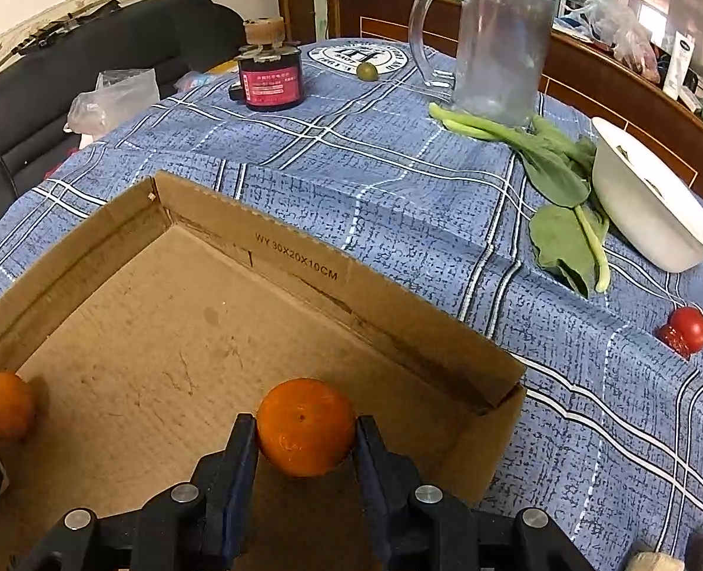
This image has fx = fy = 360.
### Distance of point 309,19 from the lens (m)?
Roughly 1.122 m.

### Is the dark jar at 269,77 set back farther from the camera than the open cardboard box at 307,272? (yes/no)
Yes

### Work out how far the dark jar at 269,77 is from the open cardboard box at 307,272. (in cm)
22.6 cm or so.

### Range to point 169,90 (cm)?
Depth: 79.5 cm.

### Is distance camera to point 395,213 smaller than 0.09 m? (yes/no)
No

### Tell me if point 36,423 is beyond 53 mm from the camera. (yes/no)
Yes

